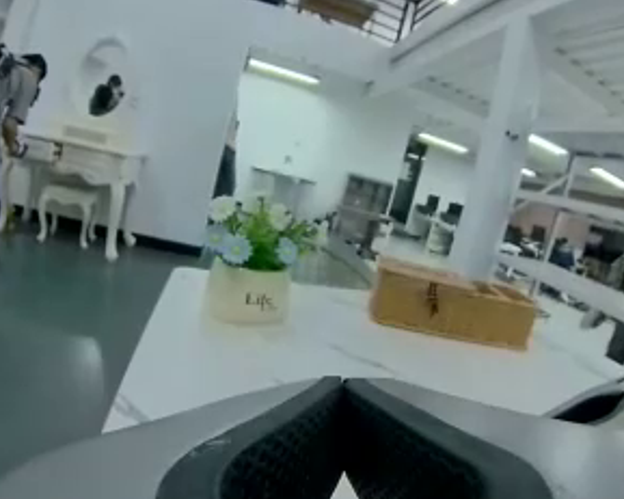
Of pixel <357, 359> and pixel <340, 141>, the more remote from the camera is pixel <340, 141>.
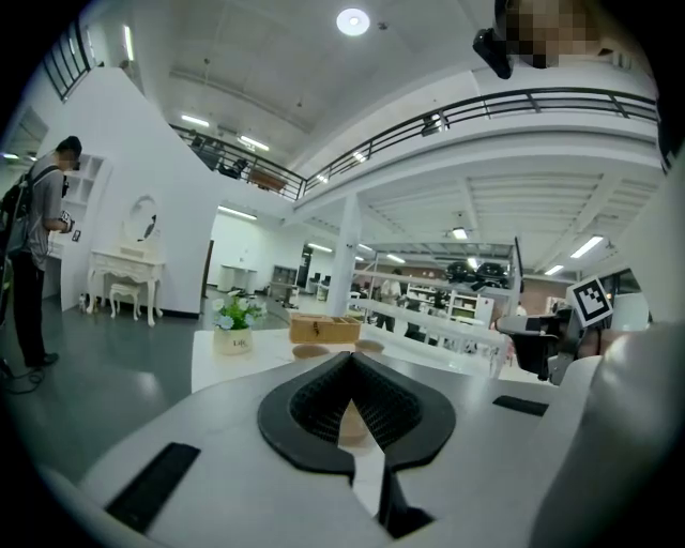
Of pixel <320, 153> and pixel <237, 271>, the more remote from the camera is pixel <320, 153>.
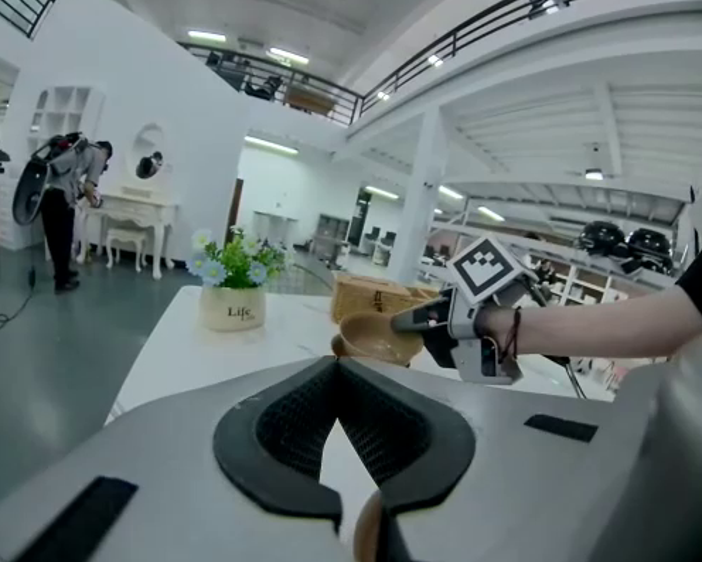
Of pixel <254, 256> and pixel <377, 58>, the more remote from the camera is pixel <377, 58>.
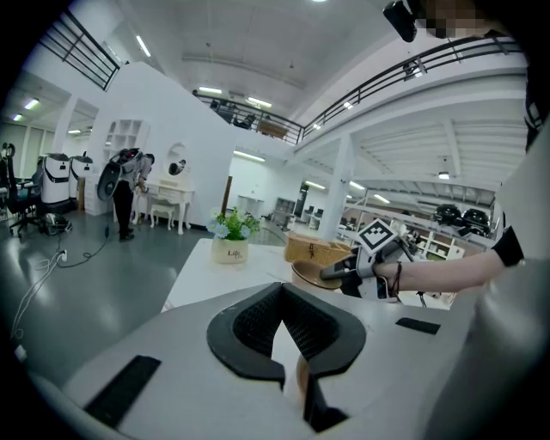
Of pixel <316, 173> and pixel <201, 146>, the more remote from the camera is pixel <316, 173>.
